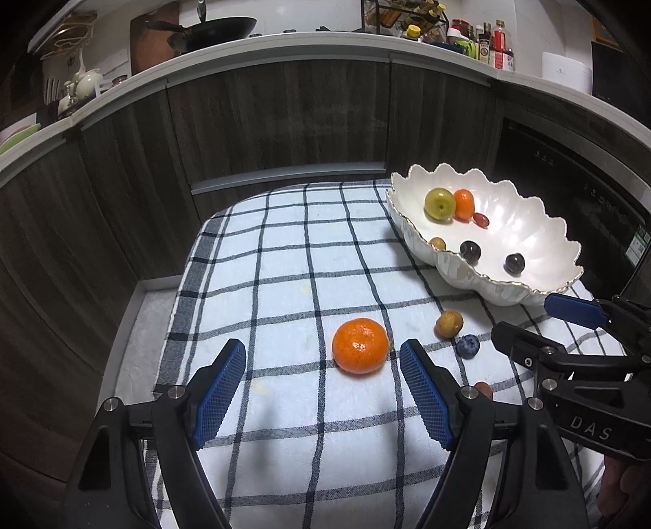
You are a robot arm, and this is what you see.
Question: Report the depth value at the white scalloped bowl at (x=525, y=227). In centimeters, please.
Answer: around 29.3 centimetres

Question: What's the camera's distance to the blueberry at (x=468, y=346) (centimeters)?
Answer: around 18.5 centimetres

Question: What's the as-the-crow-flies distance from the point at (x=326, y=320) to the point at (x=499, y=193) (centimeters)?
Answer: around 35.8 centimetres

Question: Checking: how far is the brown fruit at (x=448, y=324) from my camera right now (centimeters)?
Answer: around 19.5 centimetres

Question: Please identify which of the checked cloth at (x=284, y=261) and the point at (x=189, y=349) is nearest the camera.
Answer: the point at (x=189, y=349)

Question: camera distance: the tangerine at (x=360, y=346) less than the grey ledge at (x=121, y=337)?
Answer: yes

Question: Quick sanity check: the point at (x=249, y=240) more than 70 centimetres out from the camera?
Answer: no

